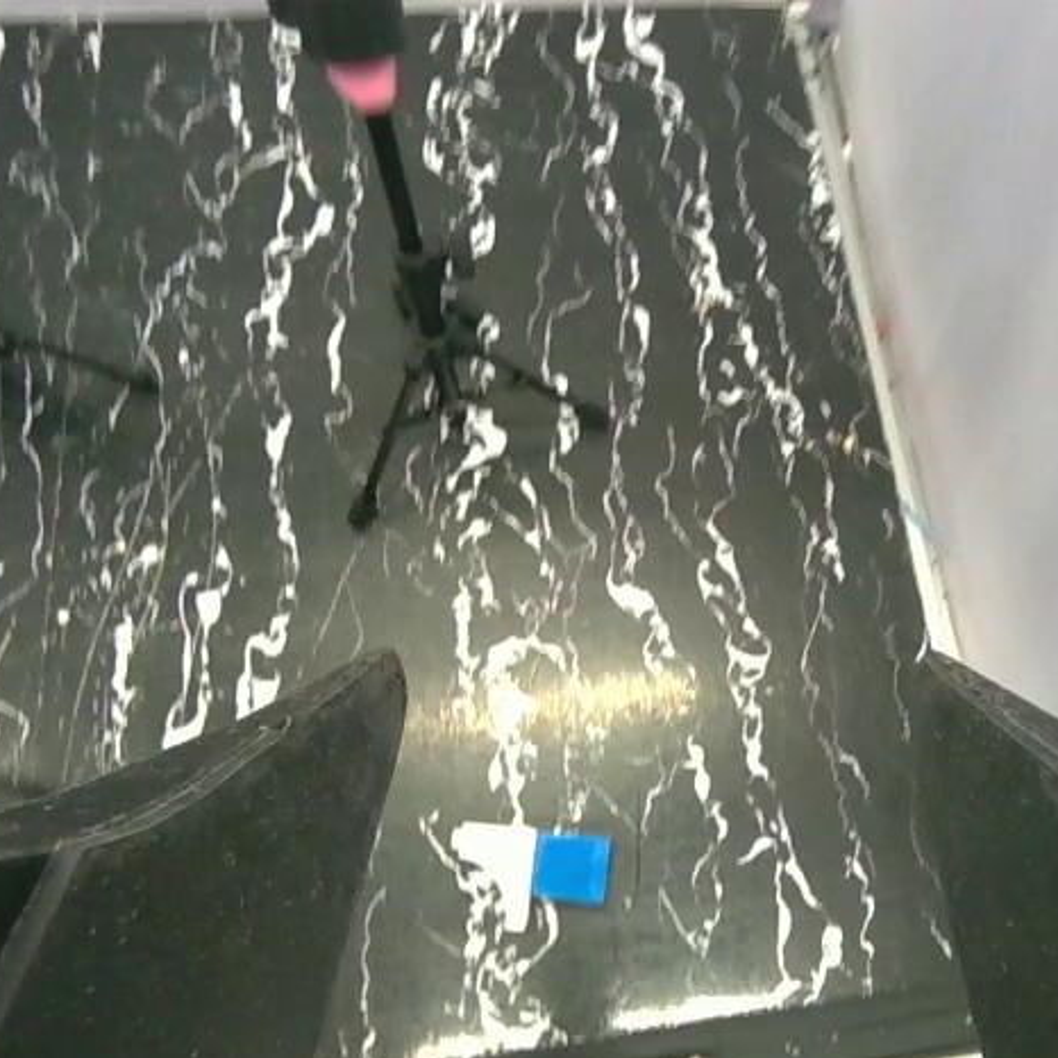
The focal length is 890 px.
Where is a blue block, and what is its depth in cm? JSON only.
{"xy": [573, 866], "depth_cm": 45.7}
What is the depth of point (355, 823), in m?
0.126
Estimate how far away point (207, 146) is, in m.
0.607
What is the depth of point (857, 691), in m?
0.531
